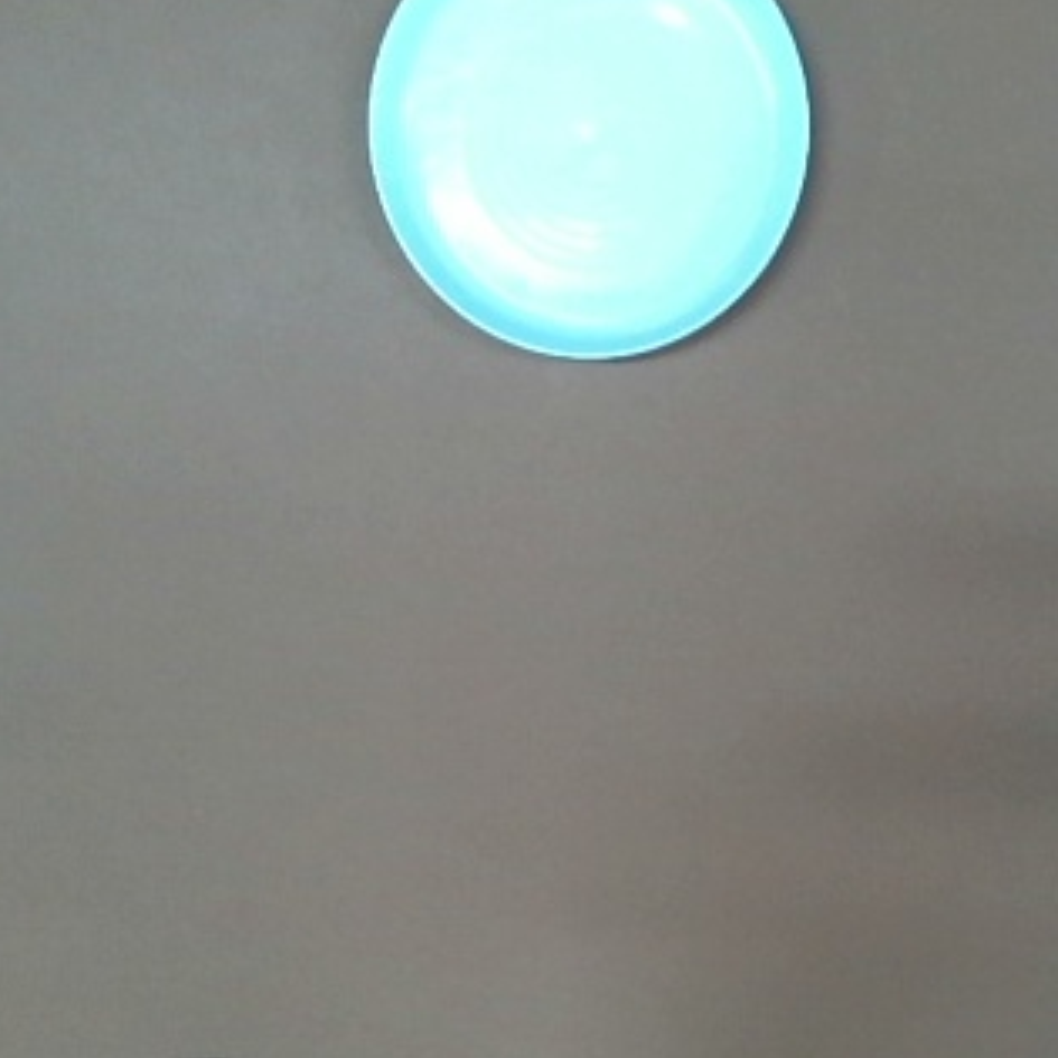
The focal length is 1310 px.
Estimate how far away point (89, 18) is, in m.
0.555
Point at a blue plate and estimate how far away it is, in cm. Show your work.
Position in the image: (589, 105)
Opposite edges: (371, 125), (807, 125)
Span in the image = 807 − 371 = 436 px
True span ≈ 18.4 cm
Depth = focal length × true span / span in the image = 1310 × 18.4 / 436 = 55.3 cm
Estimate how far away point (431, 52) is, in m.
0.544
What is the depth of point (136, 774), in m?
0.629
